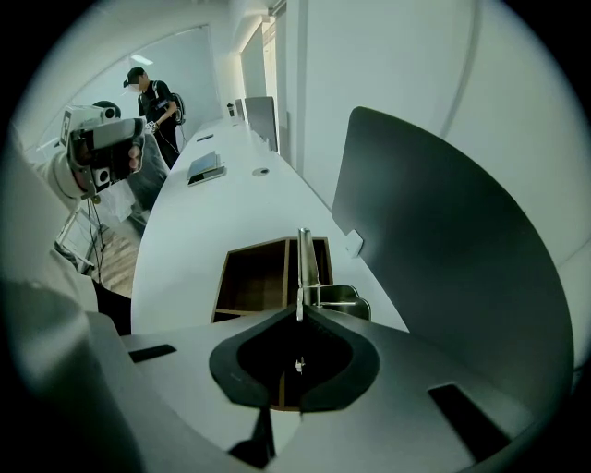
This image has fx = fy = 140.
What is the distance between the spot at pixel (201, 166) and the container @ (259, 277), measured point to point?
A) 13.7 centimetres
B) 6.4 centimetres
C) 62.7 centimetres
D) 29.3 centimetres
C)
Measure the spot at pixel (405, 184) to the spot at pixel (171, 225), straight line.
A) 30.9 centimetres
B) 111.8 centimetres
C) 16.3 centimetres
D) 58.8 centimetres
D)
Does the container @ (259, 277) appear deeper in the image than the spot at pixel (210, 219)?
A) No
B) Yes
A)
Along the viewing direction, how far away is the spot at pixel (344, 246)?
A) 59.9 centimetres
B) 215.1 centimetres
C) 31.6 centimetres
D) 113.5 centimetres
C)
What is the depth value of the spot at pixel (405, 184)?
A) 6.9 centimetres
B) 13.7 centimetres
B)
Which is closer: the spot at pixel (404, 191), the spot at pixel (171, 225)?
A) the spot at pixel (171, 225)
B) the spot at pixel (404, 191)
B)
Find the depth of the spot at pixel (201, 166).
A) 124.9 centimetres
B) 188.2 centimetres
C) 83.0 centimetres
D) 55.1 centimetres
D)
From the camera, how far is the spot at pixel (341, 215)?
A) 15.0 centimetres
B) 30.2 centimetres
B)
